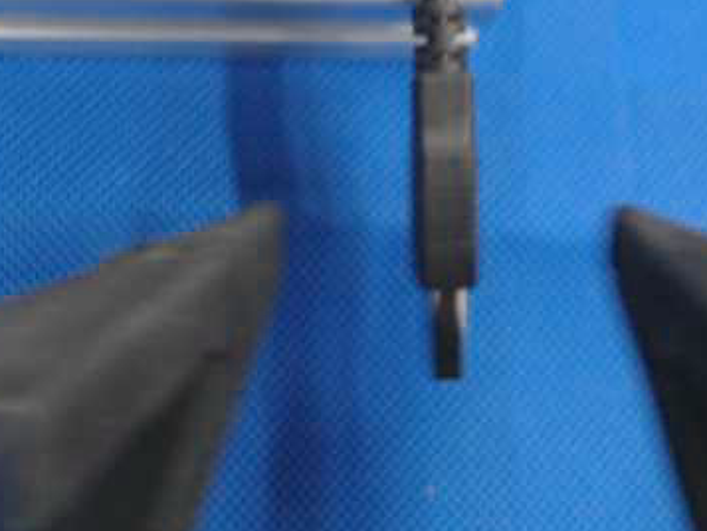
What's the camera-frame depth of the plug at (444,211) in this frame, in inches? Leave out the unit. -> 6.3
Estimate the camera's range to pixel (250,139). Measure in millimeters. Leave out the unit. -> 191
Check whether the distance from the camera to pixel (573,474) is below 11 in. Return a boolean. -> True
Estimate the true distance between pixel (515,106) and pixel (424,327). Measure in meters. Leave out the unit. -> 0.038
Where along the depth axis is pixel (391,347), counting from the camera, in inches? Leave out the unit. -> 7.4
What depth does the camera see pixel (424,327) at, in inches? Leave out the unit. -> 7.5
